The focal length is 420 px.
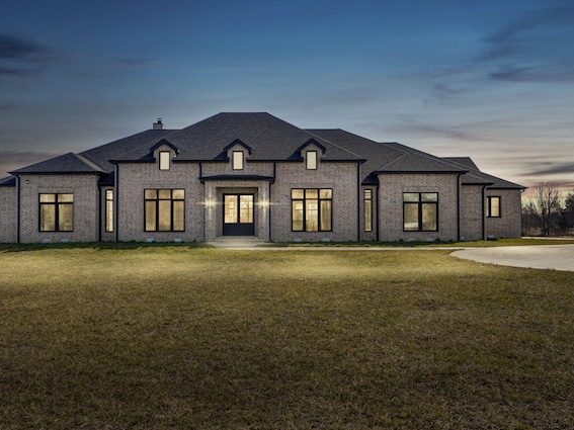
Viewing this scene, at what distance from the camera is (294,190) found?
26.3m

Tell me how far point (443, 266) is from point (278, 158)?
13.9 meters

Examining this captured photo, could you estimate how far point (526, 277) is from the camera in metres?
11.8

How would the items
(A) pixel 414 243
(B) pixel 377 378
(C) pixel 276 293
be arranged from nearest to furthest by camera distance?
(B) pixel 377 378
(C) pixel 276 293
(A) pixel 414 243

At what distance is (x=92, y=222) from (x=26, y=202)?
4.33m

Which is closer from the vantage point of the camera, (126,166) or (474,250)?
(474,250)

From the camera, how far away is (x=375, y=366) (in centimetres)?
568

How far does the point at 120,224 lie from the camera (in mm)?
25894

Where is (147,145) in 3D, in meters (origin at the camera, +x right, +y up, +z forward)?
(-9.25, 4.62, 27.63)

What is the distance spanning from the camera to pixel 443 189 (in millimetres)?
27074

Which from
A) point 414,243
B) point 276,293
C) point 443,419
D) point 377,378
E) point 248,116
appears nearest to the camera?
point 443,419

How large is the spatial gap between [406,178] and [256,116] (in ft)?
37.1

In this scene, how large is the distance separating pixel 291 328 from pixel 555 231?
72.8 m

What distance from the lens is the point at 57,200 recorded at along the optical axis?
26256mm

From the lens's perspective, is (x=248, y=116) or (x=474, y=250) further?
(x=248, y=116)

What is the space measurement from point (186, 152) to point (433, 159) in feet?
53.7

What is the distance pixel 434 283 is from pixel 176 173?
62.0ft

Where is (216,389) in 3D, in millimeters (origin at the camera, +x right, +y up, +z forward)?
(-837, -2052, 4952)

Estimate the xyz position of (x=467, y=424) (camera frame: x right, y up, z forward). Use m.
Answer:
(1.80, -2.09, 4.28)

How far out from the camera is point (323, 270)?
13.8 metres

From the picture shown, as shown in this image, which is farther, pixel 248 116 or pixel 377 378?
pixel 248 116

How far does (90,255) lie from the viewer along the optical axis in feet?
60.9

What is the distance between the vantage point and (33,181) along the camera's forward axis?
85.7 ft
